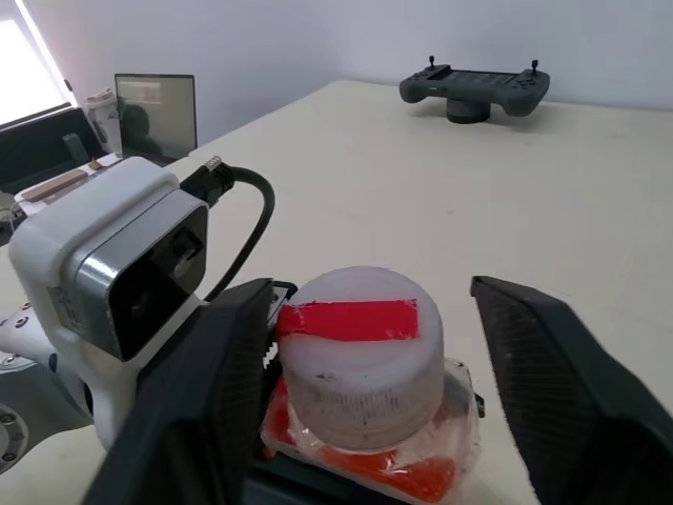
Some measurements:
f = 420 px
Please report the distance between the lens and point (570, 321). No need to be exact.
Answer:
About 72 mm from the camera.
Distance of point (52, 392) from the lens? No need to be exact.
Answer:
That's 189 mm.
Point (106, 324) farther than the red-and-white cap seen at (363, 351) by? No need to be exact.
Answer:
21 mm farther.
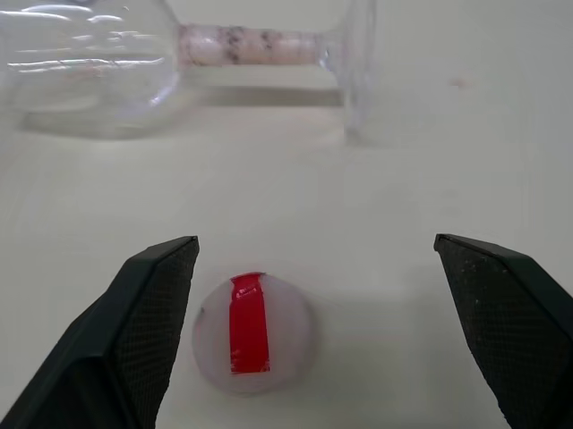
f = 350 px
Please report the distance between the lens and the red-and-white cap seen at (253, 332). No need to be exact.
Answer:
About 103 mm from the camera.
Distance of point (175, 244) from the lens? No need to be exact.
Answer:
That's 90 mm.
